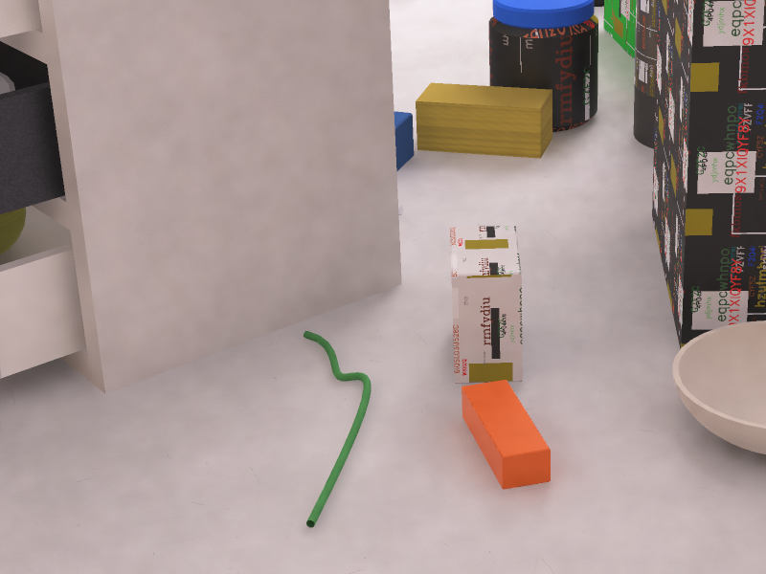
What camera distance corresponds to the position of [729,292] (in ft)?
3.016

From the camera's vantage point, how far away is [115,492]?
2.738 ft

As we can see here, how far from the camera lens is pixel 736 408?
2.865ft

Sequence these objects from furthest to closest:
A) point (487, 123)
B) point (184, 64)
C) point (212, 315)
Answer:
point (487, 123), point (212, 315), point (184, 64)

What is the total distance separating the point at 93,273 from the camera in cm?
89.6

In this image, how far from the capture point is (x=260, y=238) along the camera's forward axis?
0.957m

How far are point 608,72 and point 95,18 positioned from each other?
0.630 meters

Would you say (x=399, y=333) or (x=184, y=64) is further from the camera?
(x=399, y=333)

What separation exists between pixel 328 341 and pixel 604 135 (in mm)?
371

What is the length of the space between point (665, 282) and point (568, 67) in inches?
10.64

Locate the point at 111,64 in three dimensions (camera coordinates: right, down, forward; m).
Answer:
(-0.140, -0.115, 0.861)

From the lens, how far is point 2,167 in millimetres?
872

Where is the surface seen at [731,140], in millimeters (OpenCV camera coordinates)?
(184, -78, 880)

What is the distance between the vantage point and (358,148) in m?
0.979

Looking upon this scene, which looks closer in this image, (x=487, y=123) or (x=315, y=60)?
(x=315, y=60)

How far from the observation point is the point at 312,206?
0.972 meters

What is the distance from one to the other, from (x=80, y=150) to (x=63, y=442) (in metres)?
0.154
